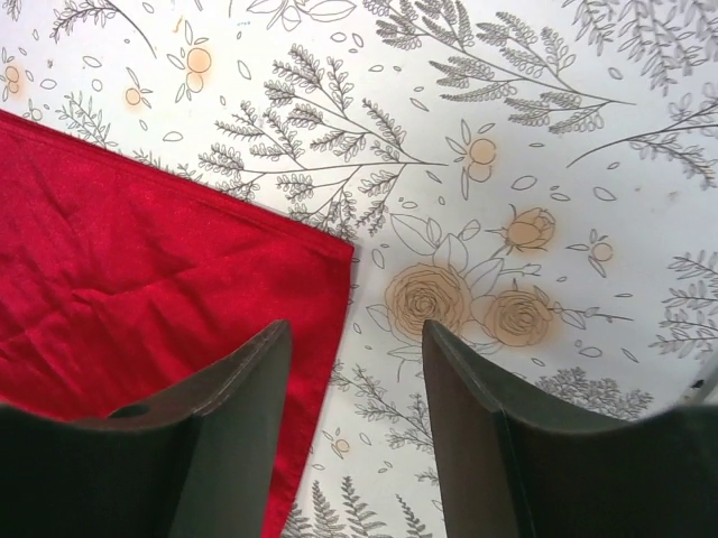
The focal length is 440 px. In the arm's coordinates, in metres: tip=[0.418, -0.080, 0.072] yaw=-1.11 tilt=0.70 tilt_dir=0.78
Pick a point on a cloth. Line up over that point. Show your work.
Cloth: pixel (140, 274)
Spot straight below the gripper: (390, 287)
Offset right in the picture ≈ -0.141 m
Offset up in the picture ≈ -0.001 m
Picture right, in the arm's axes = (cos(yaw), sin(yaw)) = (cos(-1.11), sin(-1.11)) = (0.445, -0.896)
Picture up, in the arm's axes = (-sin(yaw), cos(yaw)) = (0.896, 0.445)
Move = offset right × picture right + offset up × picture up = -0.141 × (0.445, -0.896) + (-0.001) × (0.896, 0.445) = (-0.064, 0.126) m
New position = tip + move = (0.418, -0.080) + (-0.064, 0.126) = (0.354, 0.046) m
Distance to move = √((-0.064)² + 0.126²) = 0.141 m
Lined up before the move (within 0.02 m)? 0.141 ≥ 0.02, so no
